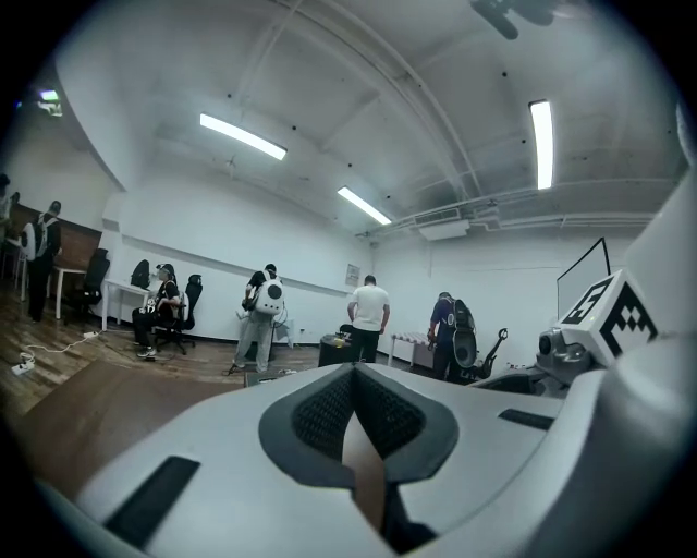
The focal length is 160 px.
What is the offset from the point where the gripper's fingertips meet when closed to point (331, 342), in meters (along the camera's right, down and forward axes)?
(-0.350, 1.035, 2.592)

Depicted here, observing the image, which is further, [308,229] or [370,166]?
[308,229]

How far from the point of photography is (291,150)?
7.944ft

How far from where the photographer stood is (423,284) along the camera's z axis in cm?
395.6

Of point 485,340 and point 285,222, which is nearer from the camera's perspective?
point 485,340

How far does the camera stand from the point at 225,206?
2.72m

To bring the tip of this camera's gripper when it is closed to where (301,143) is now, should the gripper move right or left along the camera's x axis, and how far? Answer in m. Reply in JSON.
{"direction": "left", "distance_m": 0.869}

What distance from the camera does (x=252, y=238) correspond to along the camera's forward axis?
3.10 meters

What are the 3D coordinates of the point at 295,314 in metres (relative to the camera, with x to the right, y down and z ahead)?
(-1.328, 0.838, 3.756)

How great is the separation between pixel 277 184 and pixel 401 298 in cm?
411.3

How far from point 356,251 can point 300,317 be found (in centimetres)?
250.6

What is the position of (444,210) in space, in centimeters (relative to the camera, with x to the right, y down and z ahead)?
(180.7, -132.8, 281.7)

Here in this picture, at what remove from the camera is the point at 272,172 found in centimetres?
289.1

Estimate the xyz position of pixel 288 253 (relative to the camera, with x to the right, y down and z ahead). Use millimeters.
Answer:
(-1457, -594, 3615)

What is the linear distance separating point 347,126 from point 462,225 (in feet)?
8.85

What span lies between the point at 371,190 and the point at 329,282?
249.1 centimetres

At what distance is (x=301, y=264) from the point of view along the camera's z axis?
382.5 centimetres

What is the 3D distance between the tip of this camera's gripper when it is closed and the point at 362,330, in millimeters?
2418

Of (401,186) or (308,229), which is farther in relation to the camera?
(308,229)

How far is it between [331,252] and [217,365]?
3.51 metres

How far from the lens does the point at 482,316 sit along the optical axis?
281.6 cm

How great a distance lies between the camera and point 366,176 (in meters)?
2.95

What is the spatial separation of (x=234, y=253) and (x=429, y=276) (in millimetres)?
4419

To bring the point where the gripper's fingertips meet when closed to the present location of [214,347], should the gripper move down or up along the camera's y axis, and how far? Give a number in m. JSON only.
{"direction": "down", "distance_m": 1.203}

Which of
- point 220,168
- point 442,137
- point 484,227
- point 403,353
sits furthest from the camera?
point 403,353

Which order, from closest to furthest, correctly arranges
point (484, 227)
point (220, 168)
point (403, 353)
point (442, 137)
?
point (442, 137) → point (220, 168) → point (484, 227) → point (403, 353)

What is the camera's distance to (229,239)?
280.7 cm
